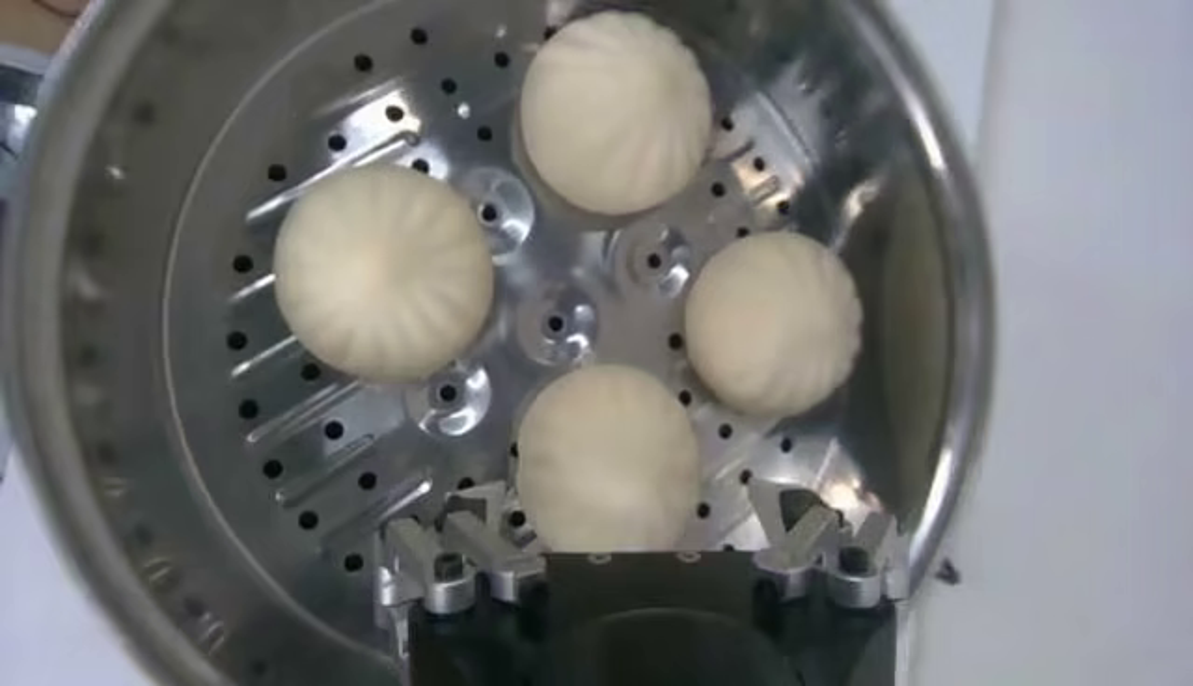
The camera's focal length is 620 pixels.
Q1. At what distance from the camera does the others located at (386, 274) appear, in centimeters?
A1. 19.5 centimeters

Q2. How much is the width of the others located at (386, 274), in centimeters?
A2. 7.1 centimeters

